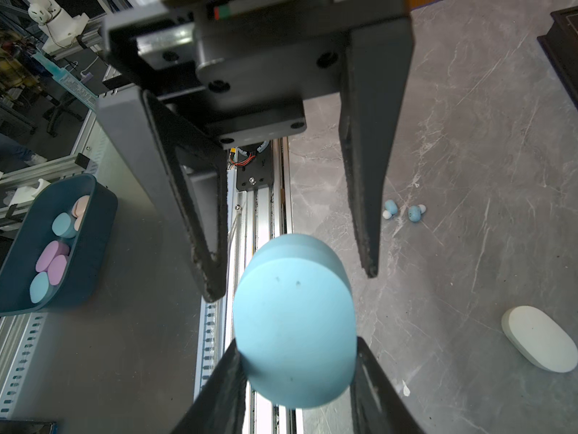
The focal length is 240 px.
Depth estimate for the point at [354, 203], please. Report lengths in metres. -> 0.092 m from the camera.
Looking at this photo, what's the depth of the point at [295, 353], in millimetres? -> About 77 mm from the camera.
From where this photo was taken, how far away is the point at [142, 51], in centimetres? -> Depth: 8.7 cm.
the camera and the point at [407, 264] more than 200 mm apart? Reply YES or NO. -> YES
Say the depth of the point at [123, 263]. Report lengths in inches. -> 18.4 in, roughly.
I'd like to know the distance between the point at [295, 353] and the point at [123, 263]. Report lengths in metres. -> Straight line: 0.499 m.
